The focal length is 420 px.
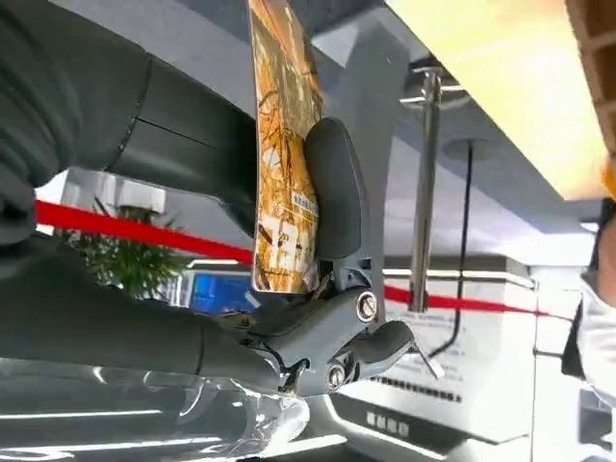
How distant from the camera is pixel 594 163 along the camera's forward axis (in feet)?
1.34

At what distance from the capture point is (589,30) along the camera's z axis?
118mm

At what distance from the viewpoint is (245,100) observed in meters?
1.88

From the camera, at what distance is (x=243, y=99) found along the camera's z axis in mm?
1870
